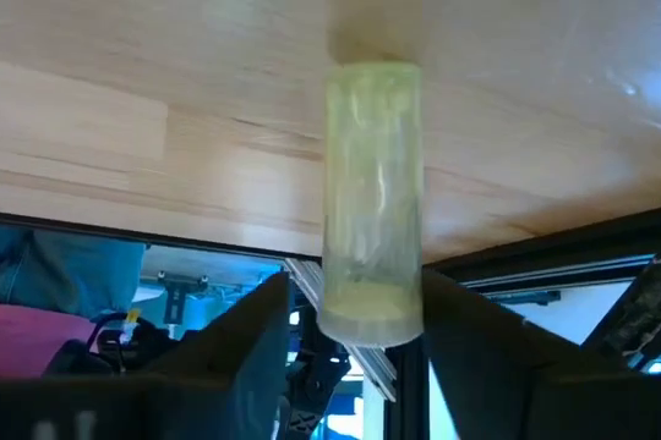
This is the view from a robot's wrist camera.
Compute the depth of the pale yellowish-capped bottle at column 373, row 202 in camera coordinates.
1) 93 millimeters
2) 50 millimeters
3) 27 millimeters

1

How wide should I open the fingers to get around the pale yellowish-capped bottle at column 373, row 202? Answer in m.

0.024 meters

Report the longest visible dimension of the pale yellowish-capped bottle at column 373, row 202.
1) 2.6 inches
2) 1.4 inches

1

